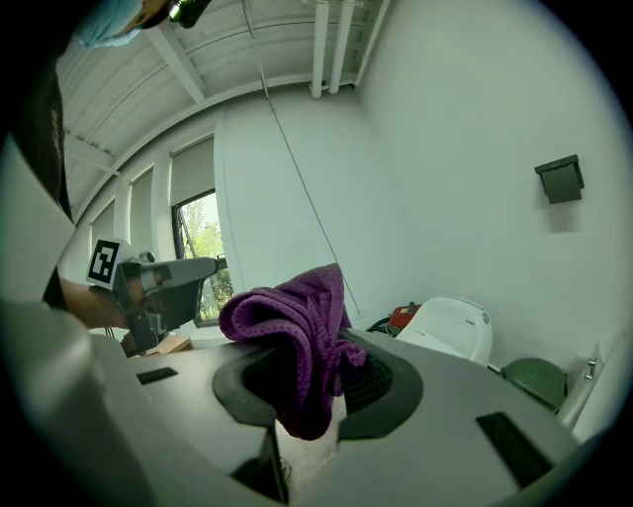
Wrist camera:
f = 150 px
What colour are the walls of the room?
The walls are white, with a slight greenish tint.
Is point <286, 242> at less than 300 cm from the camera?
Yes
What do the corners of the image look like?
Dark, from the fisheye lens
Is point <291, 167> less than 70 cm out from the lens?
No
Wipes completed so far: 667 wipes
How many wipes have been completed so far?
667 wipes
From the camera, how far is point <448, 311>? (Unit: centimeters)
54.9 cm
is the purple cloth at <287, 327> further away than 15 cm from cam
No
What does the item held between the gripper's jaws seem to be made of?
It seems to be made of soft, textured fabric.
